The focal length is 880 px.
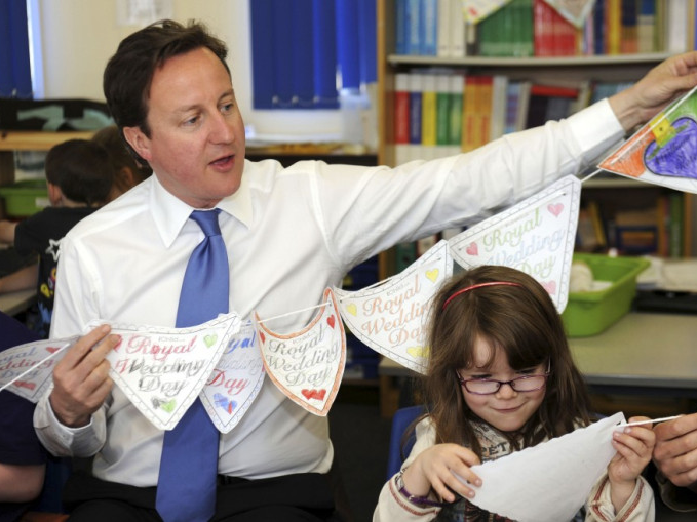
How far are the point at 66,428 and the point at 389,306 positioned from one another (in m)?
0.62

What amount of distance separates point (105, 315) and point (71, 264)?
12 centimetres

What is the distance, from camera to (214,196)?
1677 mm

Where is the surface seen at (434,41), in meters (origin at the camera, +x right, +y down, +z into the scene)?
(0.36, -0.92, 3.69)

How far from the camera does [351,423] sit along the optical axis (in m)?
3.70

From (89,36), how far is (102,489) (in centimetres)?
310

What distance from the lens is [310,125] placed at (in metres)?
4.19

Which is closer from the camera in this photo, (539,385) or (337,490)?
(539,385)

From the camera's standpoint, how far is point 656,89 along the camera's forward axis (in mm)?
1626

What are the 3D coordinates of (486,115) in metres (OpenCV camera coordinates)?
(0.59, -0.62, 3.75)

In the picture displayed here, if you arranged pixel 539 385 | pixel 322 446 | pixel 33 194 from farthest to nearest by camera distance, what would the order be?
pixel 33 194 > pixel 322 446 > pixel 539 385

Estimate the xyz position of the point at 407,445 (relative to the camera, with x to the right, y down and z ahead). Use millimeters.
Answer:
(105, 333, 1589)

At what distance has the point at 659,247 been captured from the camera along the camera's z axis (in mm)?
3796

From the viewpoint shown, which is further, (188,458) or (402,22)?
(402,22)

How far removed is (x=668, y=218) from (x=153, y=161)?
270 centimetres

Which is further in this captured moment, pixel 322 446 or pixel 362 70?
pixel 362 70

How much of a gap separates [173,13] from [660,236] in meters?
2.45

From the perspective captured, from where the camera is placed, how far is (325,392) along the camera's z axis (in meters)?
1.56

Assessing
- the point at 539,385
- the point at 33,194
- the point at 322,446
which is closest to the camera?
the point at 539,385

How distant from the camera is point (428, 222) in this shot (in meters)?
1.78

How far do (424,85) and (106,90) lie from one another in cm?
217

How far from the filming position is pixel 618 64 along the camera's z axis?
385 cm

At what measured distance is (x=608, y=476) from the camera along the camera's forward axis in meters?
1.41
